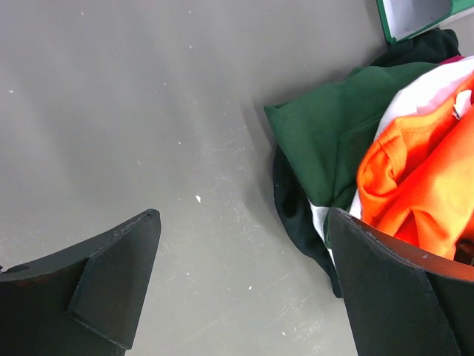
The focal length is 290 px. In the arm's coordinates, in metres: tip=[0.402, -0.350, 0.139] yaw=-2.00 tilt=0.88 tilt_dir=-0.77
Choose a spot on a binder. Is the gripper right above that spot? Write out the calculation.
Binder: pixel (405, 18)
Going straight down, the gripper lands at: (195, 193)
Offset right in the picture ≈ 0.223 m
Offset up in the picture ≈ 0.179 m
Picture right, in the arm's axes = (cos(yaw), sin(yaw)) = (cos(-2.00), sin(-2.00)) = (-0.416, -0.909)
Picture up, in the arm's axes = (-sin(yaw), cos(yaw)) = (0.909, -0.416)
Move = offset right × picture right + offset up × picture up = 0.223 × (-0.416, -0.909) + 0.179 × (0.909, -0.416) = (0.070, -0.277) m
New position = tip + move = (0.402, -0.350) + (0.070, -0.277) = (0.472, -0.627) m
Distance to move = √(0.070² + (-0.277)²) = 0.286 m
Lined up (within 0.02 m)? 0.286 ≥ 0.02, so no
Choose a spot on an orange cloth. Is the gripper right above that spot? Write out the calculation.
Orange cloth: pixel (415, 176)
Going straight down, the gripper lands at: (195, 193)
Offset right in the picture ≈ 0.124 m
Offset up in the picture ≈ 0.018 m
Picture right, in the arm's axes = (cos(yaw), sin(yaw)) = (cos(-2.00), sin(-2.00)) = (-0.416, -0.909)
Picture up, in the arm's axes = (-sin(yaw), cos(yaw)) = (0.909, -0.416)
Move = offset right × picture right + offset up × picture up = 0.124 × (-0.416, -0.909) + 0.018 × (0.909, -0.416) = (-0.035, -0.120) m
New position = tip + move = (0.402, -0.350) + (-0.035, -0.120) = (0.367, -0.470) m
Distance to move = √((-0.035)² + (-0.120)²) = 0.125 m
Lined up (within 0.02 m)? 0.125 ≥ 0.02, so no
